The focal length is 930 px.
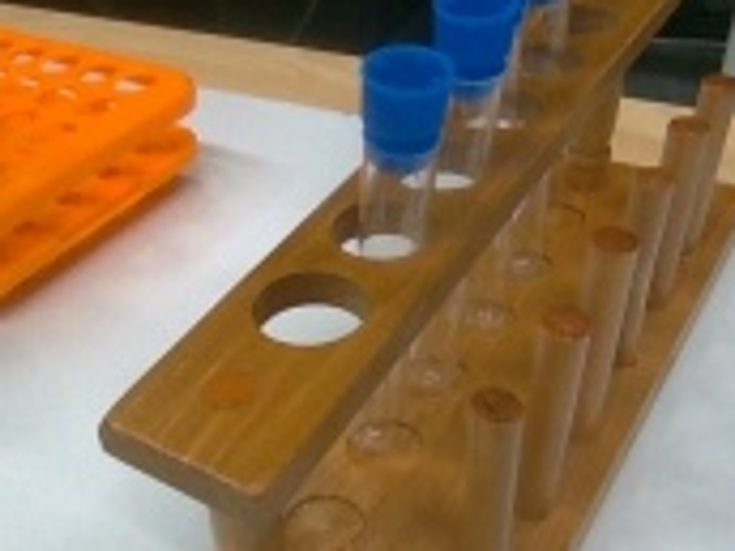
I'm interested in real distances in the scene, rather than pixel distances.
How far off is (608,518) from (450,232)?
0.094 m

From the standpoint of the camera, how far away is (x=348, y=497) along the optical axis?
0.761ft

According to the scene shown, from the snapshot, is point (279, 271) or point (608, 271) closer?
point (279, 271)

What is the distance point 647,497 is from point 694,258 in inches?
3.54

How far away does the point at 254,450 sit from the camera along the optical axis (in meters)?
0.151

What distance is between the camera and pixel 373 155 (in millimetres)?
178

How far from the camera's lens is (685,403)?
0.914 ft

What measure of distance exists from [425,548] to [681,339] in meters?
0.111

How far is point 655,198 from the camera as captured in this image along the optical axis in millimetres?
237

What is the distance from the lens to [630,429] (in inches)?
9.94

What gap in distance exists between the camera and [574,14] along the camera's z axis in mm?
288

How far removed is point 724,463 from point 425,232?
119 mm

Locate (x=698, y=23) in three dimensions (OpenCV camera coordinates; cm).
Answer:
(64.3, -50.0, 201.7)

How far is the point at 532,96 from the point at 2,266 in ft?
0.593

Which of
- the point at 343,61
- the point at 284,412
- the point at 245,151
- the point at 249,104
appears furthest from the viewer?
the point at 343,61

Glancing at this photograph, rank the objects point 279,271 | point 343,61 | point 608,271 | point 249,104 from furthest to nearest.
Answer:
1. point 343,61
2. point 249,104
3. point 608,271
4. point 279,271

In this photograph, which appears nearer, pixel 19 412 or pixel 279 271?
pixel 279 271

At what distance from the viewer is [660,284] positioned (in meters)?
0.283

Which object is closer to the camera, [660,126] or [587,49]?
[587,49]

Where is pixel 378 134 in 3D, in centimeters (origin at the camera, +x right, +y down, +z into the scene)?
(0.1, -2.5, 17.2)

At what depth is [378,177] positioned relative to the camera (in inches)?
7.09

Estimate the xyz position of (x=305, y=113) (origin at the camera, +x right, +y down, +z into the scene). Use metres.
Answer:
(-0.030, -0.075, 0.433)
